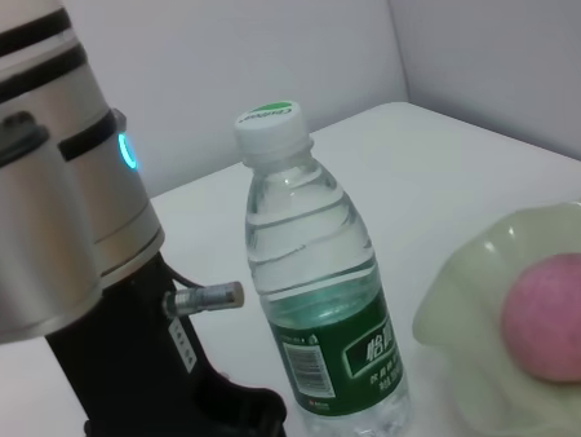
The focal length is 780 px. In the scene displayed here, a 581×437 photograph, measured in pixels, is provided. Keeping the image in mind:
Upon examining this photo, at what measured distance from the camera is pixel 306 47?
33.45 inches

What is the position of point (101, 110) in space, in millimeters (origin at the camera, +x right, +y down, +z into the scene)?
(-60, -34, 253)

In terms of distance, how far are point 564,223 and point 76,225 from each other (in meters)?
0.322

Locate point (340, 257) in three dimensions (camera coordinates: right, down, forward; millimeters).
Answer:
(23, 18, 355)

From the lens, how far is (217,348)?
0.522 metres

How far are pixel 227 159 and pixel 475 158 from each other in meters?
0.295

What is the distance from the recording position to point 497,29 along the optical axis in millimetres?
680

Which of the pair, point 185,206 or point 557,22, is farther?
point 185,206

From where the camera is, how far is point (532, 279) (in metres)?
0.394

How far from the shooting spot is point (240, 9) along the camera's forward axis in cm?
80.9

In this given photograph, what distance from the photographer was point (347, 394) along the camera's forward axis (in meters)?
0.378

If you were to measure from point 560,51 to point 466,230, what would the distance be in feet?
0.540

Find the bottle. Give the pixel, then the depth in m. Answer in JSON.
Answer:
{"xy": [314, 286], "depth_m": 0.356}

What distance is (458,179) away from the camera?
0.650 m

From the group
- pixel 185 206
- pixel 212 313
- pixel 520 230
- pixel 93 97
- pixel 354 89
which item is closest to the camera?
pixel 93 97

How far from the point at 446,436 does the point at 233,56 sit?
1.743 ft

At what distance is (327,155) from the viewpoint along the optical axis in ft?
2.545
